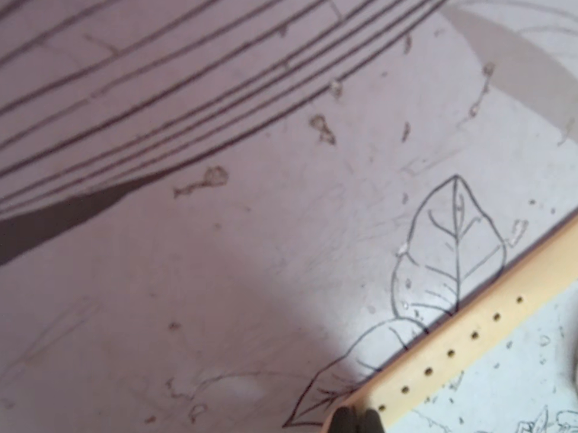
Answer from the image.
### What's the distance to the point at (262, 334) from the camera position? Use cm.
~8.6 cm.

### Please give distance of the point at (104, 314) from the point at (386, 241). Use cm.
~5.4 cm.

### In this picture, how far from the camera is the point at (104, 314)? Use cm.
~7.9 cm.

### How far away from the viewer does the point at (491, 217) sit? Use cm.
~8.3 cm.

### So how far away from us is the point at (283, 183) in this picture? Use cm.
~7.5 cm.

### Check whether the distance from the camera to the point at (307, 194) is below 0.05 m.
No.

